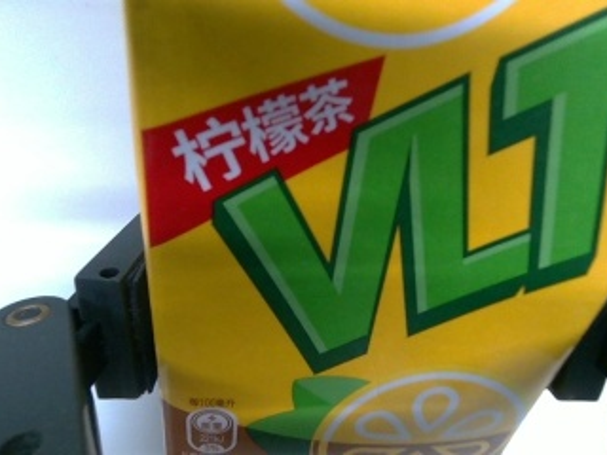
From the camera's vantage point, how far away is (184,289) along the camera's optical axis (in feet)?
0.198

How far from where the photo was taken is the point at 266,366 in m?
0.068

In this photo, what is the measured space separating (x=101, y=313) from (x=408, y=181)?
0.197 ft

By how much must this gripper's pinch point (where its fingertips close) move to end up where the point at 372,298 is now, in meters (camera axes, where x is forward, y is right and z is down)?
(-0.051, 0.000, 0.008)

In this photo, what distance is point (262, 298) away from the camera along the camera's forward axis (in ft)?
0.201

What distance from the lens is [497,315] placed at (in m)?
0.063

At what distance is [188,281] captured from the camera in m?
0.060

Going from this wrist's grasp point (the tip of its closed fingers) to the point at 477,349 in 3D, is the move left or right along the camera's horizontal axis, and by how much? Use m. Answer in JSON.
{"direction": "right", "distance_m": 0.018}

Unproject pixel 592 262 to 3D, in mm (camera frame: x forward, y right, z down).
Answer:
(57, 41, 5)

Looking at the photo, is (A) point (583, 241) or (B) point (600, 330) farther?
(B) point (600, 330)

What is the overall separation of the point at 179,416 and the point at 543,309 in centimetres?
6.3

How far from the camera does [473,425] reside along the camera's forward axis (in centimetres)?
7.7

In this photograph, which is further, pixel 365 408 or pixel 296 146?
pixel 365 408

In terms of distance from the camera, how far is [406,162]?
5.1 cm

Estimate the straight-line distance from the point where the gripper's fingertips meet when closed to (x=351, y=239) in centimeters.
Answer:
5.6

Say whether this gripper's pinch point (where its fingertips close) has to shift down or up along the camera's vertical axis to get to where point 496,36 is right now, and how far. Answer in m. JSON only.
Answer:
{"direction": "up", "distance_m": 0.022}

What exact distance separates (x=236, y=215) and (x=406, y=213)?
2.2 centimetres

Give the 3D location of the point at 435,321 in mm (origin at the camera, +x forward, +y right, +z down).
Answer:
(63, 20, 14)

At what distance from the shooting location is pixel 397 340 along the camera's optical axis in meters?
0.065

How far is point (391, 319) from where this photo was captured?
63mm

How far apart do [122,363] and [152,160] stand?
4.9 centimetres

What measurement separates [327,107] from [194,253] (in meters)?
0.027

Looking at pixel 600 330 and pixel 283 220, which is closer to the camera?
pixel 283 220

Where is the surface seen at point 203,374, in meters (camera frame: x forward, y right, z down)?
(0.068, -0.017, 0.024)

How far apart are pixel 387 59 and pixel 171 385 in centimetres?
6.0
